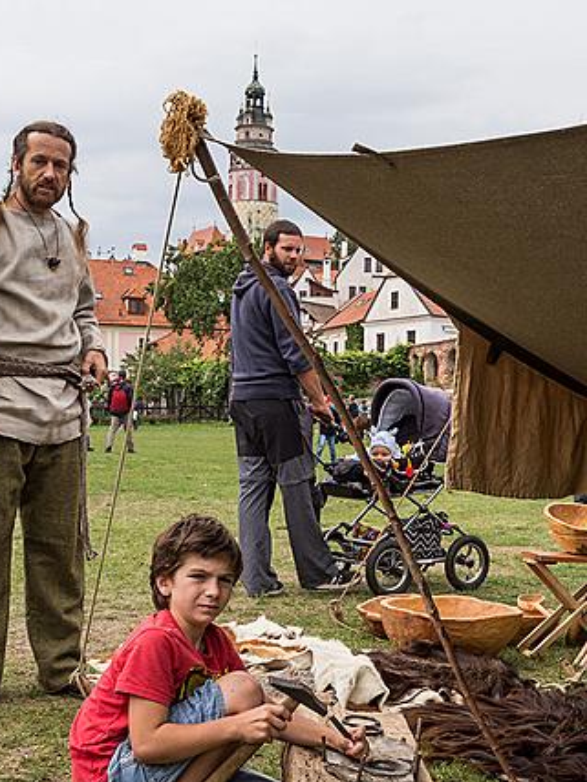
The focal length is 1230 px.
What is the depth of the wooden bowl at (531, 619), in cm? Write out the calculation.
Opposite edges: (519, 594), (519, 642)
Physical size: about 20.7 cm
Size in the image = 642 - 594 = 48 px
Distance = focal length * physical size / size in the image = 1230 * 20.7 / 48 = 530.4 cm
